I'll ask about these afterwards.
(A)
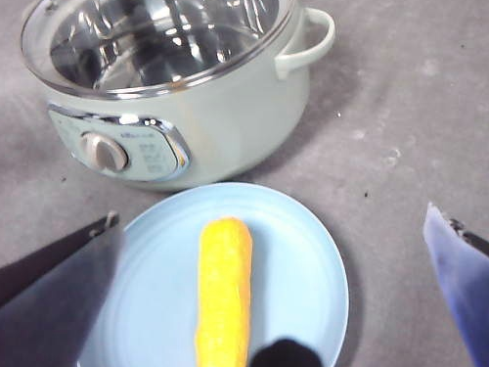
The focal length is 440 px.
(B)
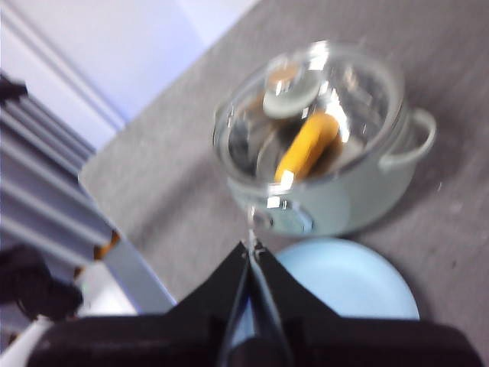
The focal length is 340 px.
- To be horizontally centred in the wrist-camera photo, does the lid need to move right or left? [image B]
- left
